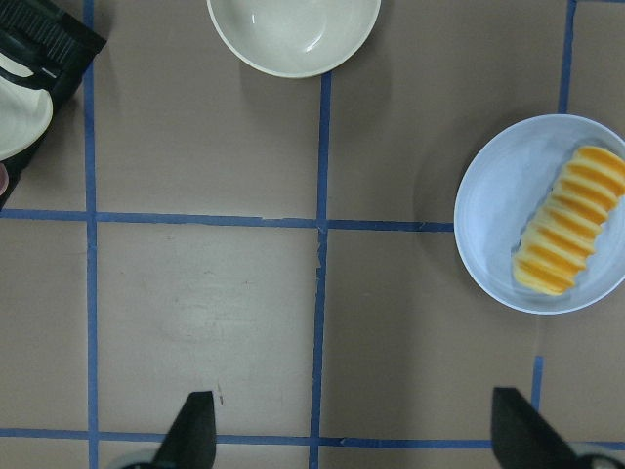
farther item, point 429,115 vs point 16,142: Point 429,115.
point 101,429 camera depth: 49.4 centimetres.
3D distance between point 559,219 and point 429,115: 16.4 centimetres.
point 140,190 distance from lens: 46.9 centimetres.
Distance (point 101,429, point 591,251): 54.5 centimetres.
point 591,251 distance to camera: 44.5 centimetres.
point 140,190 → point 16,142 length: 11.6 centimetres.
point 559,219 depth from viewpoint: 44.4 centimetres.
